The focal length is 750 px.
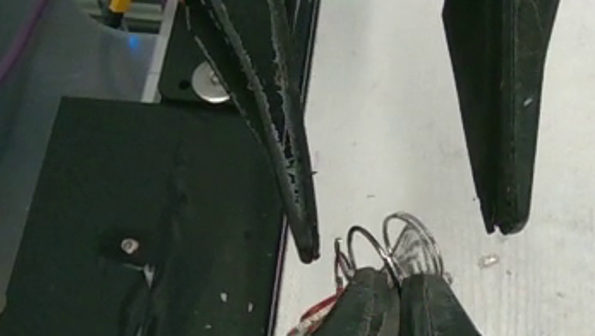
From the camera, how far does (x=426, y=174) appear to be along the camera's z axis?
0.413m

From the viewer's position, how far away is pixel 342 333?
10.6cm

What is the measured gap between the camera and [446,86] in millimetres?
439

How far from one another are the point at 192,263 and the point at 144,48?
0.142 m

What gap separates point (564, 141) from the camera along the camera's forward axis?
41.7cm

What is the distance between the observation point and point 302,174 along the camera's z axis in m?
0.158

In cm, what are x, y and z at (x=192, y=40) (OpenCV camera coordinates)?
(-5.9, -7.5, 45.6)

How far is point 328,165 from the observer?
421 millimetres

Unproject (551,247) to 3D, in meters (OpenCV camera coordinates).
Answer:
(0.138, 0.043, 0.388)

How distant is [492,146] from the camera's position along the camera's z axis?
16.1 cm

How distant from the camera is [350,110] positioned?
436 mm

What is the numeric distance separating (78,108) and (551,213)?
0.272 meters

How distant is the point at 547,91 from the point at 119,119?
249 millimetres

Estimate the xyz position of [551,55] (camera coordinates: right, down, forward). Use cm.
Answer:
(15.6, -7.0, 44.5)

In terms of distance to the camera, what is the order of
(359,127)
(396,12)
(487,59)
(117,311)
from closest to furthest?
(487,59)
(117,311)
(359,127)
(396,12)

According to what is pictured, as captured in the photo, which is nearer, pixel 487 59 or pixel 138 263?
pixel 487 59

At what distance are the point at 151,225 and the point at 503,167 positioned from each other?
0.914ft

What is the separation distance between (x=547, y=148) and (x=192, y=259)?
8.14 inches

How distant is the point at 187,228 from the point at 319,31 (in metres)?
0.147

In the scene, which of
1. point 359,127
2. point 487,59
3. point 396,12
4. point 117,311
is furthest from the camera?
point 396,12

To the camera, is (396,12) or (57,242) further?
(396,12)

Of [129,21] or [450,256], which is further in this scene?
[129,21]

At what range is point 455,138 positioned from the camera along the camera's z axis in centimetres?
42.3
